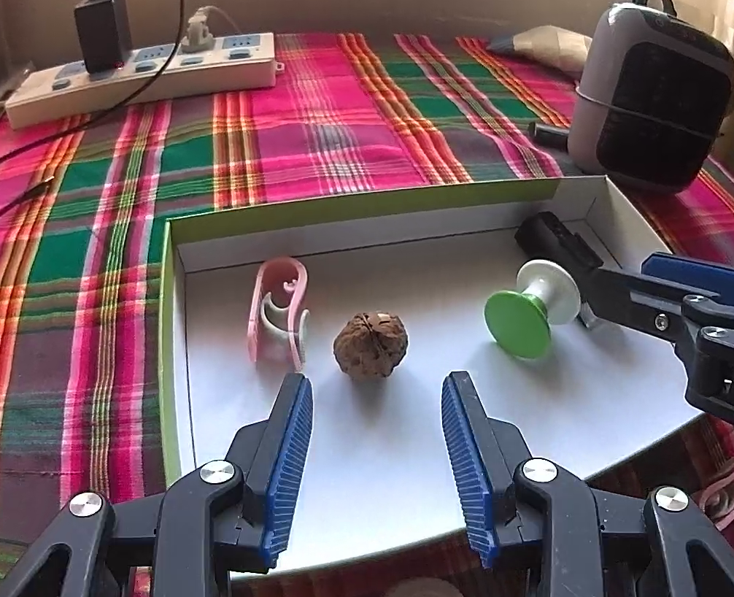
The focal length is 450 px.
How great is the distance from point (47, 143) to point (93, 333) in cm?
21.1

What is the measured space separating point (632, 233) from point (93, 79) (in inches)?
16.38

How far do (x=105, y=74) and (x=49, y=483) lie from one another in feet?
1.061

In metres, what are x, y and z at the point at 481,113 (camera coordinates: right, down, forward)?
(0.094, -0.151, 0.339)

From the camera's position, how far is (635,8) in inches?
7.98

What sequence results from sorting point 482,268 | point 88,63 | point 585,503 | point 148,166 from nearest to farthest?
point 585,503 < point 482,268 < point 148,166 < point 88,63

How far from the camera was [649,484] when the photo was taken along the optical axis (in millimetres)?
156

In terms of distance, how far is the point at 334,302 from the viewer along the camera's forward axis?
0.203 m

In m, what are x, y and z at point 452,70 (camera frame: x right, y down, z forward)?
(0.083, -0.221, 0.393)

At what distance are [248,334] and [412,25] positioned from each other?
500 mm

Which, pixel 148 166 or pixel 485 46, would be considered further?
pixel 485 46

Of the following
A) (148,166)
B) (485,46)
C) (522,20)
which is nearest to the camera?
(148,166)

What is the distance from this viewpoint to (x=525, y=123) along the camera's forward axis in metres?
0.338

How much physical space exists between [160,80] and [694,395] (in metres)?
0.386

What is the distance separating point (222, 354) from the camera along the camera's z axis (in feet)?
0.595

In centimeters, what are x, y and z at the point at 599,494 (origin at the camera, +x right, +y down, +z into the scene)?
(4.5, 3.9, 7.4)

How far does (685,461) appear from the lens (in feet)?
0.534

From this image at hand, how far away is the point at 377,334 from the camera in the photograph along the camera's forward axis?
0.160m

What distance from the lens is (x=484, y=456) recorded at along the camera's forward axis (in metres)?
0.084

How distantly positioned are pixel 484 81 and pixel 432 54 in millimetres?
71

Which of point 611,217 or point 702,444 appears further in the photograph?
point 611,217

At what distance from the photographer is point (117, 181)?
9.80 inches

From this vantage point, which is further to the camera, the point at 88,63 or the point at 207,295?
the point at 88,63
